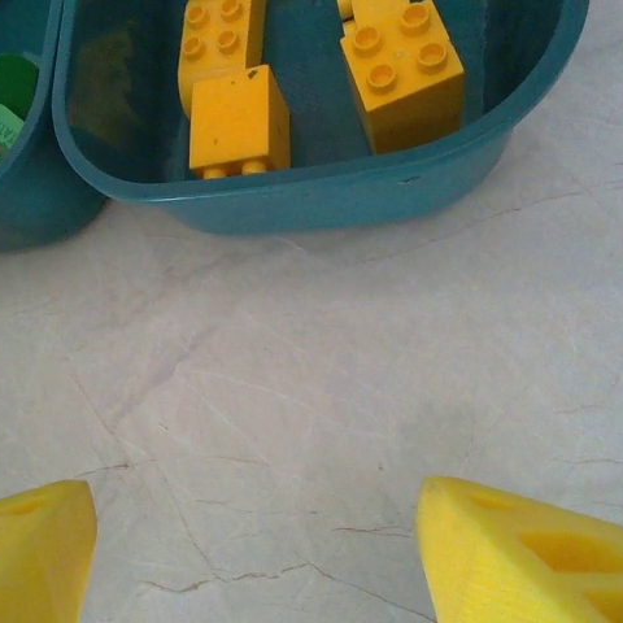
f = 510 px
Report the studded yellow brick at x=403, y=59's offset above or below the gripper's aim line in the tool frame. Up by 0.074 meters
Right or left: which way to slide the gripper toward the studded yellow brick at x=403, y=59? Right
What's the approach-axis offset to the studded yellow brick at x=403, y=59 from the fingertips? ~0.117 meters
